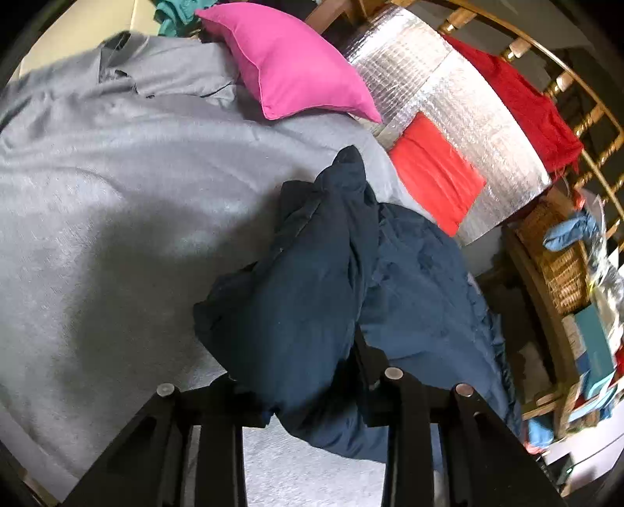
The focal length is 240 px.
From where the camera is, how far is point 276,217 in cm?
24.8

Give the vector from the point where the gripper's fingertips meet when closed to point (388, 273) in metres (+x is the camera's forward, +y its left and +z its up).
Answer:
(0.057, -0.062, 0.030)

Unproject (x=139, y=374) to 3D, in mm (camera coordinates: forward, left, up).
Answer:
(103, 101, -63)

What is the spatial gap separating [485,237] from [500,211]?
16.2cm

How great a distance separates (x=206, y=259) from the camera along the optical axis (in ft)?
0.558

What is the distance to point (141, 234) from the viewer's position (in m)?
0.142

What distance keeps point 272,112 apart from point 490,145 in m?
0.912

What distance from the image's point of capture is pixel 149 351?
0.372 feet

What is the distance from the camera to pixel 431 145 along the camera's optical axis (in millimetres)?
728

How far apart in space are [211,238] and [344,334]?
13.8cm

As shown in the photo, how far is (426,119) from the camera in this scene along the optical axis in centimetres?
72.0

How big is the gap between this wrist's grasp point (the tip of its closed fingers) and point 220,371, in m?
0.066

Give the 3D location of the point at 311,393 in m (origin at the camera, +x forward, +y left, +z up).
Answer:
(0.080, 0.000, -0.046)

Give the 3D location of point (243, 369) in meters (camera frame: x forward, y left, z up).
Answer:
(0.074, 0.023, -0.035)

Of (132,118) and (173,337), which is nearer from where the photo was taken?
(173,337)

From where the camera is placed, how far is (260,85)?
0.289 metres

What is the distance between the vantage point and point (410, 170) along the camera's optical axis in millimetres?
715

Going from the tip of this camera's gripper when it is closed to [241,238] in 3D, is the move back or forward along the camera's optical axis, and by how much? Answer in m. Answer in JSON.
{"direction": "forward", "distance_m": 0.072}

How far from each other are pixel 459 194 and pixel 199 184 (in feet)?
2.891

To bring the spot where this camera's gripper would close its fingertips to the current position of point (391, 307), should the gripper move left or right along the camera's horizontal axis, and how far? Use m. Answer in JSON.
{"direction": "right", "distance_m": 0.057}

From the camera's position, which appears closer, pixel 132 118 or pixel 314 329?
pixel 314 329

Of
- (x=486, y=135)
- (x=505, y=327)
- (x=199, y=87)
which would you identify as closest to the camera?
(x=199, y=87)

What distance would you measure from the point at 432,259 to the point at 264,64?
0.382m

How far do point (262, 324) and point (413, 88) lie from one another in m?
1.015

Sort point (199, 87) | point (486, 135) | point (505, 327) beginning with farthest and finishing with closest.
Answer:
1. point (505, 327)
2. point (486, 135)
3. point (199, 87)

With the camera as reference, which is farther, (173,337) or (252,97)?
(252,97)

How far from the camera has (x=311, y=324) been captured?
0.088 metres
